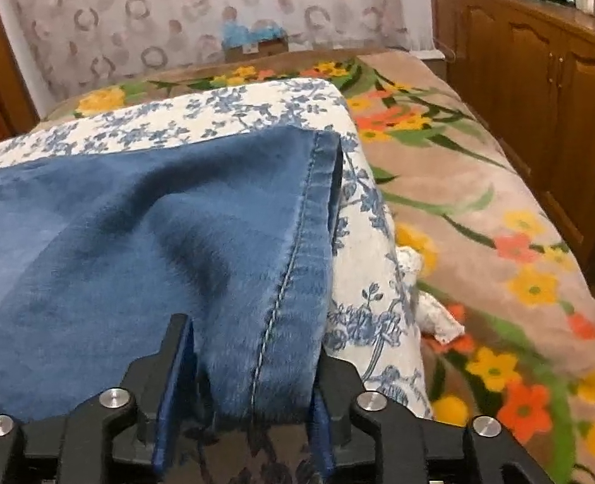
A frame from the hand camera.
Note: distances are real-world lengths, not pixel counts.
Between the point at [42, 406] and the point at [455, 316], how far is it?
18.5 inches
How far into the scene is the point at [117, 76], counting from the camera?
Estimated at 75.7 inches.
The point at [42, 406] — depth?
Around 4.4 inches.
